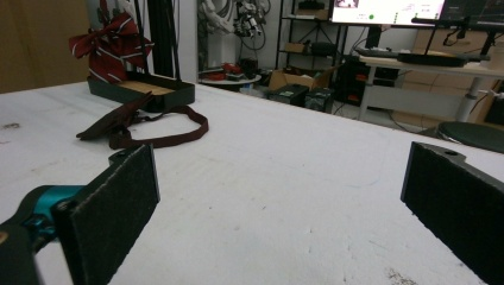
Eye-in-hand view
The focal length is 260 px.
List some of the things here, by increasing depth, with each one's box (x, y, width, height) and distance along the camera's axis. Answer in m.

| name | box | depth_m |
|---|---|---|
| white desk | [0, 83, 504, 202] | 0.238 |
| black stool | [435, 121, 69, 32] | 0.983 |
| cardboard box | [0, 0, 89, 94] | 1.521 |
| white desk | [358, 56, 146, 65] | 1.569 |
| black storage box | [267, 84, 42, 23] | 1.680 |
| black storage box | [304, 88, 31, 26] | 1.730 |
| cardboard box | [269, 66, 67, 24] | 2.443 |
| cardboard box | [296, 10, 33, 10] | 2.797 |
| cardboard box | [284, 43, 21, 10] | 2.959 |

